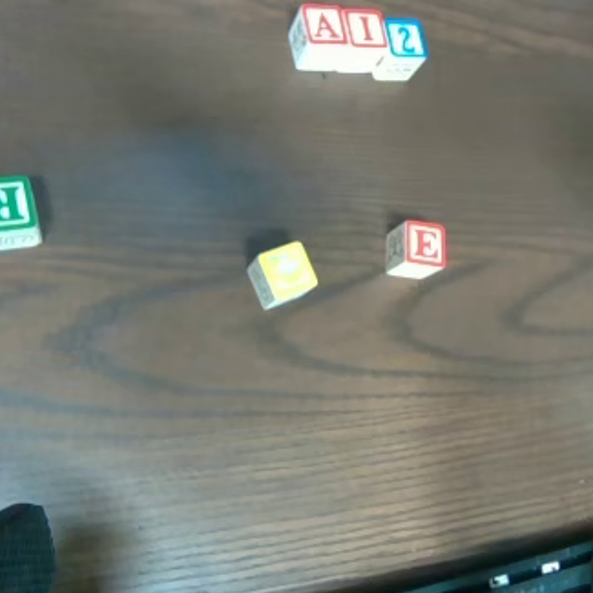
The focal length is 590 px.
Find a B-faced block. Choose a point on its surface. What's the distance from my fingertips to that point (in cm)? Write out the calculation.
Where the fingertips would meet: at (313, 538), depth ~ 9.5 cm
B-faced block: at (320, 44), depth ~ 39.3 cm
Forward = object depth - fingertip depth = 39.3 - 9.5 = 29.8 cm
Right of the fingertips ~ 0.2 cm
Down from the fingertips ~ -22.3 cm
Total distance = sqrt(forward**2 + right**2 + down**2) = sqrt(29.8**2 + 0.2**2 + (-22.3)**2) = 37.2 cm
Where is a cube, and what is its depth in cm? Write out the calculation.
Location: (283, 276)
Edge pixels: (271, 251), (292, 297)
Apparent size = sqrt((292 - 271)**2 + (297 - 251)**2) = 51 px
Physical size ~ 3.1 cm
Depth = focal length * physical size / apparent size = 590 * 3.1 / 51 = 35.9 cm
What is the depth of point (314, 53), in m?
0.403
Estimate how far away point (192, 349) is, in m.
0.361
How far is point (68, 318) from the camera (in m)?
0.340
